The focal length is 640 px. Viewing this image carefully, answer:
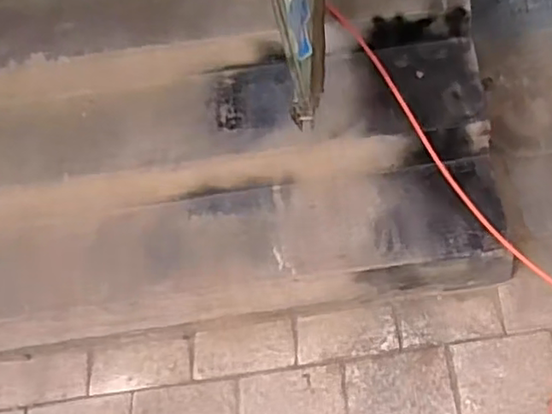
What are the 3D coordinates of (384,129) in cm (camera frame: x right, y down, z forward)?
(25.0, -17.4, 143.3)

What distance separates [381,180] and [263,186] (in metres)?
0.28

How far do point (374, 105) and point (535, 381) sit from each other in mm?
714

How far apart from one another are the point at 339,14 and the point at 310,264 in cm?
56.6

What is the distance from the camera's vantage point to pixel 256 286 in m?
1.50

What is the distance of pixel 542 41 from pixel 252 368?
1199 mm

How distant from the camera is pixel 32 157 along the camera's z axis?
1563 mm

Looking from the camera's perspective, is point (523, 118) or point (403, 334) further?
point (523, 118)

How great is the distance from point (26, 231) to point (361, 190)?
75.6cm

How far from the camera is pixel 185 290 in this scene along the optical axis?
4.909 feet

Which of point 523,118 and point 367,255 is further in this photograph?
point 523,118

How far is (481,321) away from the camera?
4.813ft

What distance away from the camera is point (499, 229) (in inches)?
53.58

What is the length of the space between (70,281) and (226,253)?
13.89 inches

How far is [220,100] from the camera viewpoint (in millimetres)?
1540

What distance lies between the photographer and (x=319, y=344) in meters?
1.52

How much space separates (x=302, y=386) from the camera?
4.886ft

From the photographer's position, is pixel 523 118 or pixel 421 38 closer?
pixel 421 38

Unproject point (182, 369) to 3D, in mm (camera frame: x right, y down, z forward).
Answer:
(-208, 383, 1566)

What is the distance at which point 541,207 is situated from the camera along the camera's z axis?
4.988 ft

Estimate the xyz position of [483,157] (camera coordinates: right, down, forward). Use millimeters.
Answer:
(488, -115, 1454)
